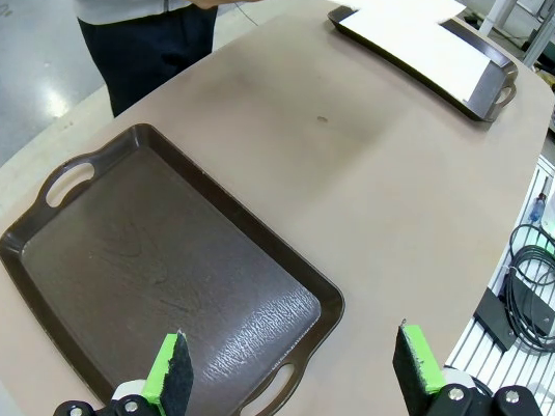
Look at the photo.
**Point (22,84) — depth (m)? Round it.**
1.67 metres.

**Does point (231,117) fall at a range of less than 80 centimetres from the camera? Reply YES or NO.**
YES.

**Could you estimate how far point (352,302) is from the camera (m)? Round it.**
0.46 metres.

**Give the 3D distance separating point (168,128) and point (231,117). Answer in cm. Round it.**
10 centimetres.

